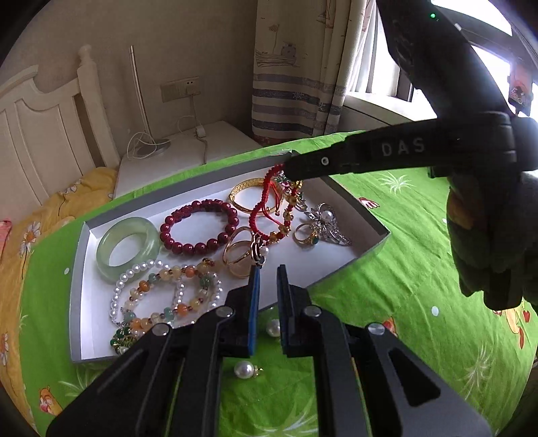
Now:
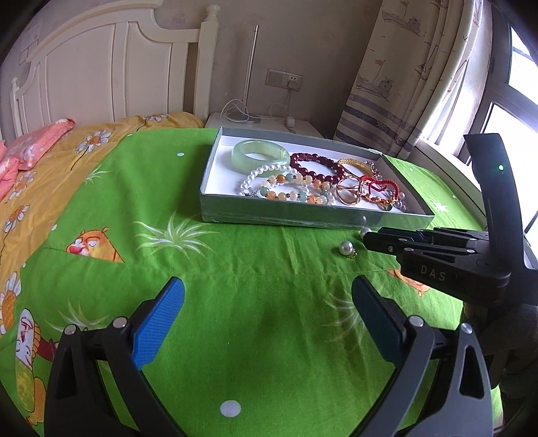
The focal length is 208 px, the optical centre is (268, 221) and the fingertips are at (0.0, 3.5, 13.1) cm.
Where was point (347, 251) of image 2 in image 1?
[246, 375]
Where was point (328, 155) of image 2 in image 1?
[213, 190]
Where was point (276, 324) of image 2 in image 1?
out of view
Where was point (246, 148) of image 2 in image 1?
[113, 239]
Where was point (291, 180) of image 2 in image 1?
[157, 282]
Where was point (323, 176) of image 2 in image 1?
[203, 245]
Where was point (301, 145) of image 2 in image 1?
[180, 194]
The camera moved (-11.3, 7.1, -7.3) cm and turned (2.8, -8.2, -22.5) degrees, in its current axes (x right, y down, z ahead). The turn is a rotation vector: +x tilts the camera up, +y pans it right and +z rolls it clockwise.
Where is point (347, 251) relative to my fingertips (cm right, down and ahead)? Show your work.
In image 1: (246, 375)
Lens distortion: too large to triangulate
Estimated depth ~ 18.1 cm
Right of the camera ~ 7.3 cm
Down from the camera ~ 2.8 cm
Offset = (right, down, depth) - fingertips = (7.3, 2.8, 18.1) - (0.0, 3.5, 13.1) = (7.3, -0.7, 5.0) cm
Is that point where the fingertips would close? no
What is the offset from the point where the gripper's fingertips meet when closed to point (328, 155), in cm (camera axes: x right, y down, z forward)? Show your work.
In image 1: (213, 190)
Lens distortion: too large to triangulate
Estimated depth ~ 32.7 cm
Right of the camera ~ 10.2 cm
Down from the camera ~ -11.0 cm
Offset = (right, down, depth) - fingertips = (10.2, -11.0, 32.7) - (0.0, 3.5, 13.1) = (10.2, -14.5, 19.6) cm
Is that point where the fingertips would close? no
